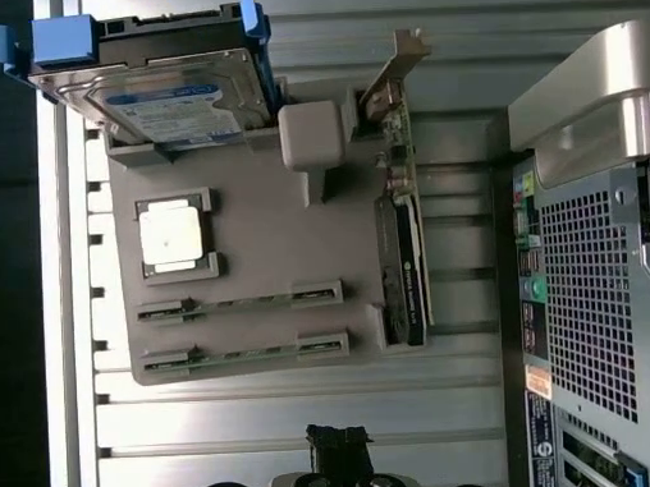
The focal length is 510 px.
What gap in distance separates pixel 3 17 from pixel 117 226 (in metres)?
1.272

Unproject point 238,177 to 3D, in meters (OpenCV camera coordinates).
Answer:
(-0.064, -0.049, 0.371)

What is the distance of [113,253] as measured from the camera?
1.226 feet

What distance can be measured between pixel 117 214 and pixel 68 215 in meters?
0.043

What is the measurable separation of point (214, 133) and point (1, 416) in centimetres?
123.6

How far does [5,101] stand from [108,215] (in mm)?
1150

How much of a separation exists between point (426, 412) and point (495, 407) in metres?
0.050

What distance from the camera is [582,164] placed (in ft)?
0.886

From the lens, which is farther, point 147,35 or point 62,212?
point 62,212

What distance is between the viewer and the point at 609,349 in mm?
251

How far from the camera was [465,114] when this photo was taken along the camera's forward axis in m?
0.378

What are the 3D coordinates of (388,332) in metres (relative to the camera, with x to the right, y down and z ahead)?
(0.042, 0.059, 0.334)

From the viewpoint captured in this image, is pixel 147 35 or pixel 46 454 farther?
pixel 46 454

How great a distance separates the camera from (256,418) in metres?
0.365

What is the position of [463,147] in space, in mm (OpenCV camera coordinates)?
(103, -71, 377)

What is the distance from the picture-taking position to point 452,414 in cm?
36.5

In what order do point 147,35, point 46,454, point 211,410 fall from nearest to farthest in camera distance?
point 147,35 → point 211,410 → point 46,454

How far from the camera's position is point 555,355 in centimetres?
30.7

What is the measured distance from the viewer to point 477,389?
36.6 cm

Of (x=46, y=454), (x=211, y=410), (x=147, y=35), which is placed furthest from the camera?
(x=46, y=454)

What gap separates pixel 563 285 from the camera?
0.295 m

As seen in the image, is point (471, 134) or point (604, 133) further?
point (471, 134)

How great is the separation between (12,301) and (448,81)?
1240 millimetres
